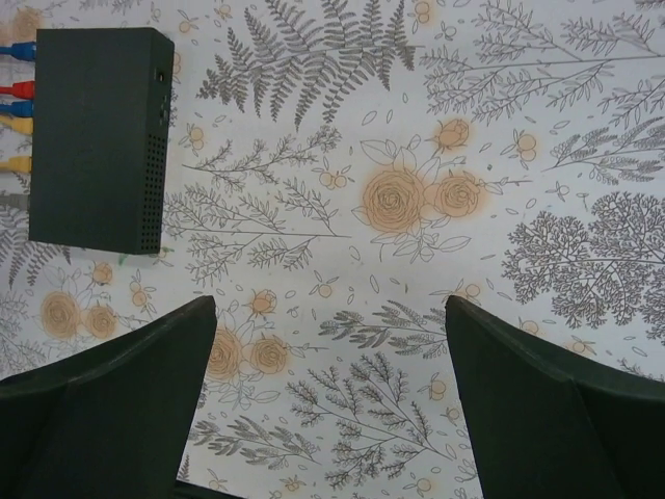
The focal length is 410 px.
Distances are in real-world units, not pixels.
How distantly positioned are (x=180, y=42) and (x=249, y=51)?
57mm

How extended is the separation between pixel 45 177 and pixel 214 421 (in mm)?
225

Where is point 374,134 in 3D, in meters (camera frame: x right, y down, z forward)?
(0.028, -0.080, 0.272)

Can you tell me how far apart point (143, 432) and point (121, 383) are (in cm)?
1.8

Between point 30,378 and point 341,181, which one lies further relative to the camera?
point 341,181

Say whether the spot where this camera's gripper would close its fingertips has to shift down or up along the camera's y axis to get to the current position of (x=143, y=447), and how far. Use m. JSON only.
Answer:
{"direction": "down", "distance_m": 0.026}

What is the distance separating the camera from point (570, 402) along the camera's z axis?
7.1cm

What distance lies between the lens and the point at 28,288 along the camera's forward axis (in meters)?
0.345

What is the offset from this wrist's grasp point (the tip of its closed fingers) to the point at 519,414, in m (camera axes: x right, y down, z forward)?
(0.043, 0.017, -0.059)

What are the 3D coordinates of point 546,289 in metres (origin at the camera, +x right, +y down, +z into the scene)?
(0.133, 0.022, 0.253)

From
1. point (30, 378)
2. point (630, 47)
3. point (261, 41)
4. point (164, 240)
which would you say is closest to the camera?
point (30, 378)

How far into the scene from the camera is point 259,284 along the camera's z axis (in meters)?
0.296

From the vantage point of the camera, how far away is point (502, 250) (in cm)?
25.7

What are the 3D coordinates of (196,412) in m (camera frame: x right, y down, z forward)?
(-0.105, 0.122, 0.313)

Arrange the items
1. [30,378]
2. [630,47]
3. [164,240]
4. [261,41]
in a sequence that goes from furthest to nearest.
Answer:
[164,240], [261,41], [630,47], [30,378]

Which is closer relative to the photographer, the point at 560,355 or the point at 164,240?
the point at 560,355

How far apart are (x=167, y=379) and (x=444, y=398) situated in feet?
0.691

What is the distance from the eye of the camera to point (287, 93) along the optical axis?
0.931 ft

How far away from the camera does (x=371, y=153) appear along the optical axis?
0.273 m

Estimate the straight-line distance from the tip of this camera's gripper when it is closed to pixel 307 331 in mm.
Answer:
146

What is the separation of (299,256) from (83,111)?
18.9 cm

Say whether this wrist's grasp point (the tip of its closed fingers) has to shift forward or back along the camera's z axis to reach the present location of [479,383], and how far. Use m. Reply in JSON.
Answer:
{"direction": "back", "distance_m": 0.035}

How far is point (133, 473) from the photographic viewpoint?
0.090 m

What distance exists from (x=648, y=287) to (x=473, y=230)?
0.348 ft

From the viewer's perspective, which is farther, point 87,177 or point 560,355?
point 87,177

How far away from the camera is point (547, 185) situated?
0.249m

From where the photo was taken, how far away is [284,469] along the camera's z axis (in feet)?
0.981
